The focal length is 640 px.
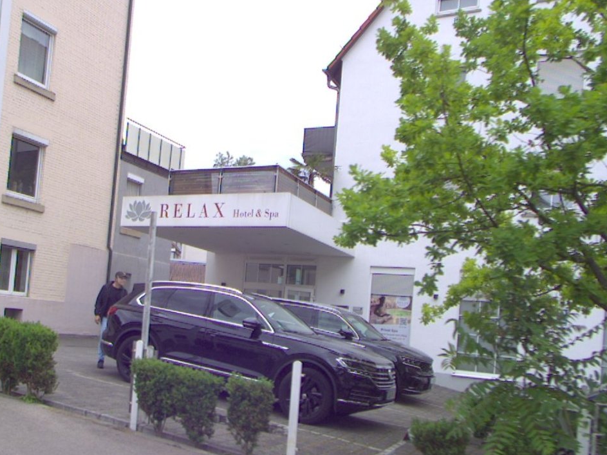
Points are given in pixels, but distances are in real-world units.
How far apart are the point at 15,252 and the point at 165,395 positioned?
13.0 m

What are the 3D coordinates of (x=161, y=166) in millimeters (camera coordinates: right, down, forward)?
(-5264, -2188, 23393)

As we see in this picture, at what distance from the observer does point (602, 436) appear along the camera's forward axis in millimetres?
4969

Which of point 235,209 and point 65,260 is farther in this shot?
point 65,260

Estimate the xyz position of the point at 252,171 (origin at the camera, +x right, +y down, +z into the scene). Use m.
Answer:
(-1.34, -1.36, 16.29)

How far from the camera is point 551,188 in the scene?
677 cm

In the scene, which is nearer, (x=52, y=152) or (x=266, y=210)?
(x=266, y=210)

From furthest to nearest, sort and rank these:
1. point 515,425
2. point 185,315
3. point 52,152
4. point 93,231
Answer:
point 93,231 → point 52,152 → point 185,315 → point 515,425

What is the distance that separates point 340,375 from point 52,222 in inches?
502

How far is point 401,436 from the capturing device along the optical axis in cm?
883

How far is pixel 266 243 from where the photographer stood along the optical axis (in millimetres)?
17601

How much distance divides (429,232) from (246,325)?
3.74m

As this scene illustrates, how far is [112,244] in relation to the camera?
2084 centimetres

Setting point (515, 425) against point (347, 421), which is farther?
point (347, 421)

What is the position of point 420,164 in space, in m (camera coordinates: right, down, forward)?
(0.91, -0.47, 5.37)

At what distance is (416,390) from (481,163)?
8.75 metres

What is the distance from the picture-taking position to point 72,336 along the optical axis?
18.7m

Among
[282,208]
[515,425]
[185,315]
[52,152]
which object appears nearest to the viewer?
[515,425]

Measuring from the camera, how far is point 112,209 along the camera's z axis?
20.7 m

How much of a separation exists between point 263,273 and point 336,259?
3389 mm

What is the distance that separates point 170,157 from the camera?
23.9 metres

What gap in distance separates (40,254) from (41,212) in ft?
3.98

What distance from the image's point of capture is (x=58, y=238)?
1852 centimetres
